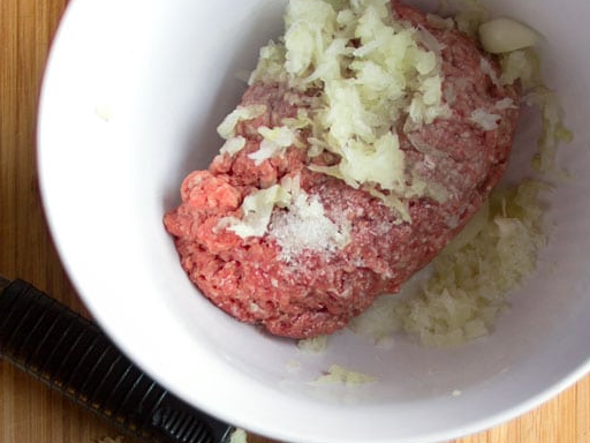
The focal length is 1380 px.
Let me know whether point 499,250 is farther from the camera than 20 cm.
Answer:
Yes.
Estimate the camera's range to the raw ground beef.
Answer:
48.6 cm.
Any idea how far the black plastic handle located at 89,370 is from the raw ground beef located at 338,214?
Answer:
10.5 cm.
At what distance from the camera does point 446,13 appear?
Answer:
50.7 cm.
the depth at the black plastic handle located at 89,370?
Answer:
49.4 cm.
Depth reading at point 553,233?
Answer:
49.4 cm.
